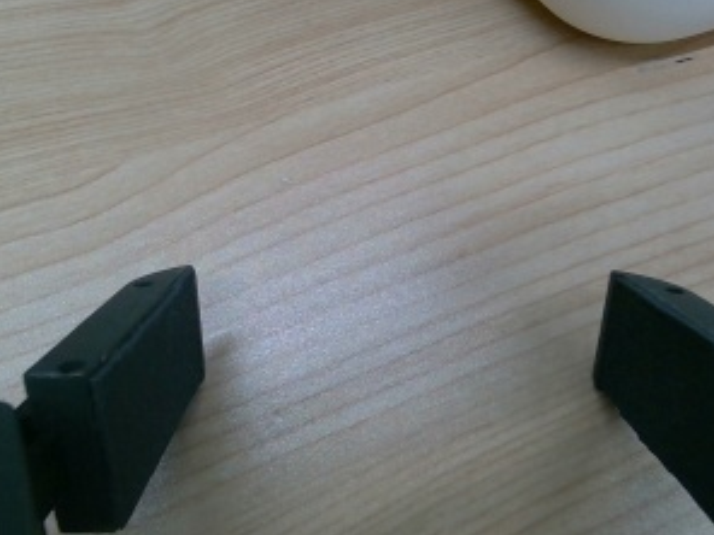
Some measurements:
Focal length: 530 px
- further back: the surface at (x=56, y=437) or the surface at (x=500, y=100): surface at (x=500, y=100)
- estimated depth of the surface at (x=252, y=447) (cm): 10
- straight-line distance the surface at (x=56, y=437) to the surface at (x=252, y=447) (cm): 5
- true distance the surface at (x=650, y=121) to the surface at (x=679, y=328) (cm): 9
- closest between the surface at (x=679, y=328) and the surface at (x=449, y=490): surface at (x=679, y=328)
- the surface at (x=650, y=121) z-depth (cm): 14
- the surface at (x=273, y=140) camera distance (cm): 13
